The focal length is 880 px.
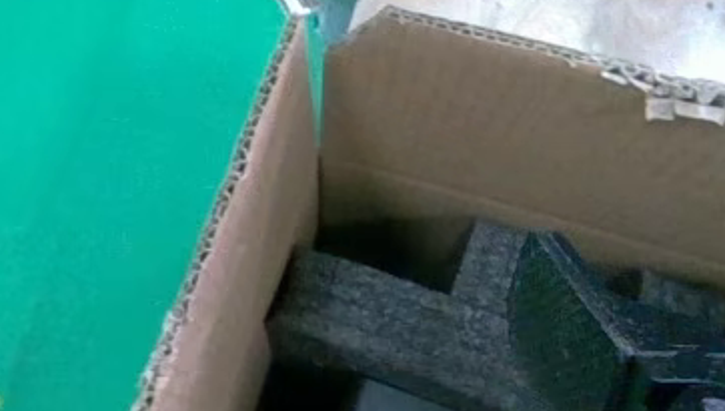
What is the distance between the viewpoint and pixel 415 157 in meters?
0.392

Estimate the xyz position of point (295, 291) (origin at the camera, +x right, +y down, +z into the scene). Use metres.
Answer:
(-0.032, 0.040, 0.408)

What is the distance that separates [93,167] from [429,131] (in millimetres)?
218

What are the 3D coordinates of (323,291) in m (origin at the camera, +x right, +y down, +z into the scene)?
(-0.019, 0.039, 0.406)

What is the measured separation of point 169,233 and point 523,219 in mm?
191

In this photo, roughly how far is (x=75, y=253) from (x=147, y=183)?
5.8 centimetres

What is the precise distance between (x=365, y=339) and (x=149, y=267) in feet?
0.477

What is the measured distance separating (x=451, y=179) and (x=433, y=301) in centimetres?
5.6

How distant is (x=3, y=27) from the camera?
1.656ft

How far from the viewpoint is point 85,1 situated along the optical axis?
1.672 feet

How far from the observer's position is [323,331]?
40.1 cm

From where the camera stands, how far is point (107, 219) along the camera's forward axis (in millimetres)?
484

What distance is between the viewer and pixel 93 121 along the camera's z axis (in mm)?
495

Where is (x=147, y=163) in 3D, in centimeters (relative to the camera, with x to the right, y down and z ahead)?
(-12.4, -2.4, 49.1)

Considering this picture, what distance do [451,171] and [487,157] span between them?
0.025m

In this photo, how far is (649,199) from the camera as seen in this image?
1.216 ft

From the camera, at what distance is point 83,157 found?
49.1 centimetres

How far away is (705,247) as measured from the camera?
0.394 metres
